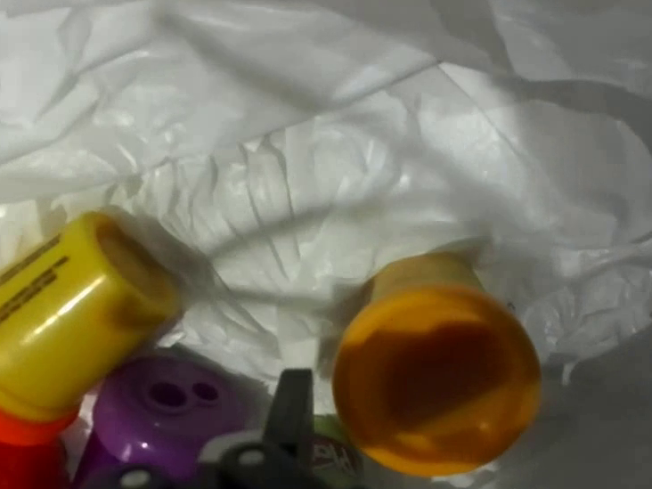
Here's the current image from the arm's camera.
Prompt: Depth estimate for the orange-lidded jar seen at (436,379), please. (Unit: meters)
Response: 0.161 meters.

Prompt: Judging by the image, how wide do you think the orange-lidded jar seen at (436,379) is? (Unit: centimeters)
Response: 5.1 centimeters.

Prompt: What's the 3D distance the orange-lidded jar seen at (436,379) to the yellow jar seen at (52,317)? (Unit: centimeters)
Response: 10.0 centimeters.

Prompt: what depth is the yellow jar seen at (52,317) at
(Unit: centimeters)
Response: 17.1 centimeters.

